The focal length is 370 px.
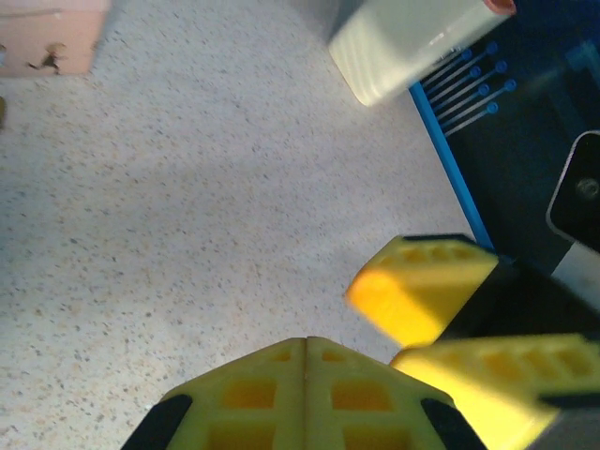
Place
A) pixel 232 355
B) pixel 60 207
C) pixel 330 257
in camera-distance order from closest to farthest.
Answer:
pixel 60 207 < pixel 232 355 < pixel 330 257

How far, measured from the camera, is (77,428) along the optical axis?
0.732 feet

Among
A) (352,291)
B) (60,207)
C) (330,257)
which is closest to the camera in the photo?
(352,291)

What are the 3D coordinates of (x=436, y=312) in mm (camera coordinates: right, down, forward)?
(57, 37, 153)

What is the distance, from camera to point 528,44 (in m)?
0.589

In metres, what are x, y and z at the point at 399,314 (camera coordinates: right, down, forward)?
(0.041, 0.037, 0.148)

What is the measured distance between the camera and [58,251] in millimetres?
249

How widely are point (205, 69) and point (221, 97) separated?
0.035m

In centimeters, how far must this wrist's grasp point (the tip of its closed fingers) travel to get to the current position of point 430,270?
7.1

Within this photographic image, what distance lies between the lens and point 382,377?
7.0 cm

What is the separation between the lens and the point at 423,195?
57.0 centimetres

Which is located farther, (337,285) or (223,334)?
(337,285)

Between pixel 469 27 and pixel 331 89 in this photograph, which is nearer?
pixel 469 27

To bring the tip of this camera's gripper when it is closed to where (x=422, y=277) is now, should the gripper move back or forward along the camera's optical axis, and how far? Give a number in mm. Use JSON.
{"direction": "forward", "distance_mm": 49}

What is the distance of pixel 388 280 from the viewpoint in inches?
5.45

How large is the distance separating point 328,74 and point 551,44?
0.362 metres

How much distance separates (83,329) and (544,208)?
2.209 ft

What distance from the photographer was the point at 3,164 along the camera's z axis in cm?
24.8

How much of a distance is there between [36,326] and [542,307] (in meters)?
0.279

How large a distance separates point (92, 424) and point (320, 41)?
1.753 ft

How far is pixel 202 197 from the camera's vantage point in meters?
0.332

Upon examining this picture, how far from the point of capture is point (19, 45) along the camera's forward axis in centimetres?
24.7

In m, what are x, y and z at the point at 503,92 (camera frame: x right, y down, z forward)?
(0.353, -0.229, 0.626)

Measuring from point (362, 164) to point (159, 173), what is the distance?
0.280 meters

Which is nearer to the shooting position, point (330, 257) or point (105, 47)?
point (105, 47)

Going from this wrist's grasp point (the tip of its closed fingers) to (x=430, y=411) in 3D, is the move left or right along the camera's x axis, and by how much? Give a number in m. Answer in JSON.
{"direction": "right", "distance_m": 0.020}

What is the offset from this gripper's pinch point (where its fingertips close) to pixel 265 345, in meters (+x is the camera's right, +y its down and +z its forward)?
(-0.031, 0.072, 0.226)
